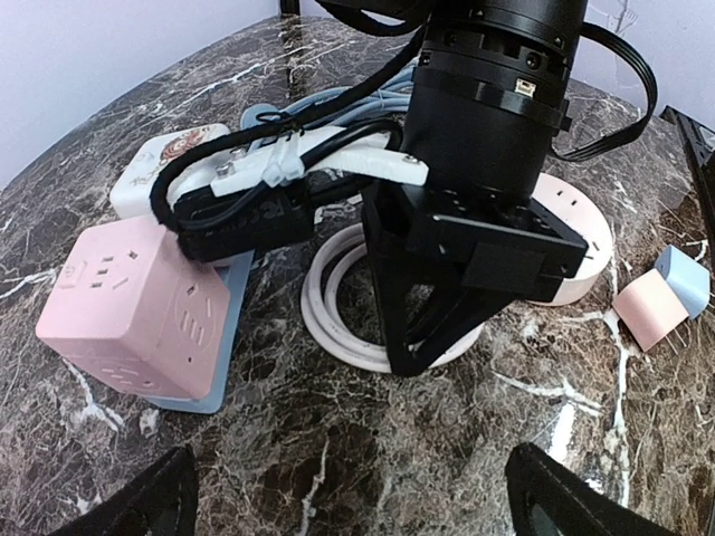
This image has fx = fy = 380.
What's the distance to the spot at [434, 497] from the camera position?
15.8 cm
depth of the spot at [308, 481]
16.4 cm
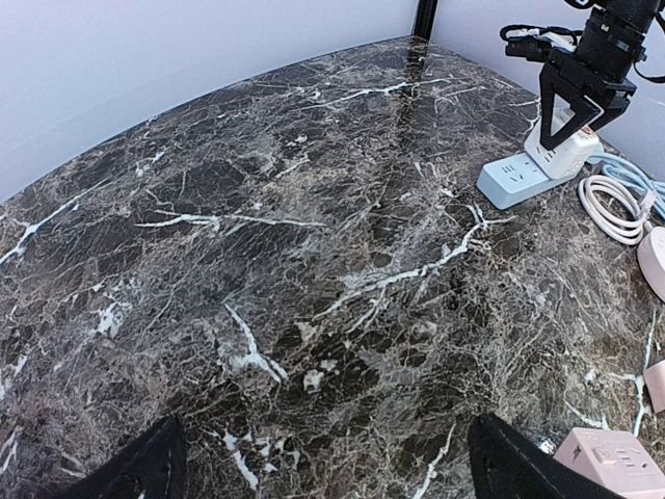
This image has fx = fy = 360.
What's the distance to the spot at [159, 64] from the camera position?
38.3 cm
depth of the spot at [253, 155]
35.4 cm
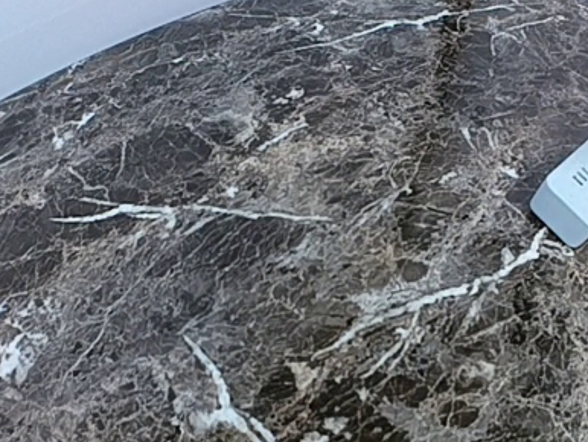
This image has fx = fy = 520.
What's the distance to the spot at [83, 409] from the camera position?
22.4 cm
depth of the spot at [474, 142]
35.1 cm
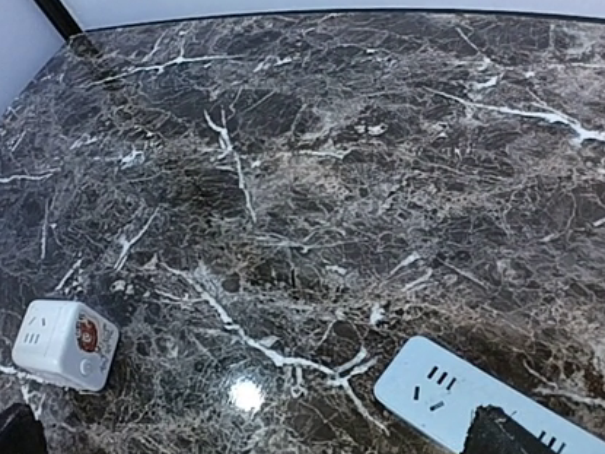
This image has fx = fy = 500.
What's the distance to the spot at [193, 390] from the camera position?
33.2 cm
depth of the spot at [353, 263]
34.9 cm
